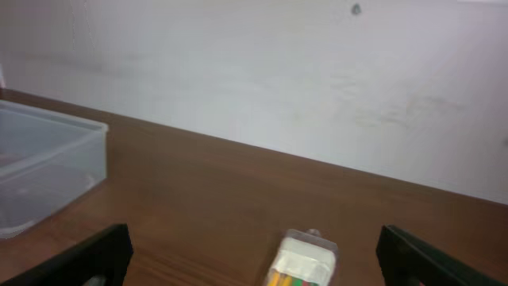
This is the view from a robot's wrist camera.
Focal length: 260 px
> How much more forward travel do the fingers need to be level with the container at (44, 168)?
The container at (44, 168): 0.206 m.
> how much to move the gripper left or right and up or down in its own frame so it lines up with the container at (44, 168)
It's 0.263 m to the left and 0.093 m down in the gripper's frame.
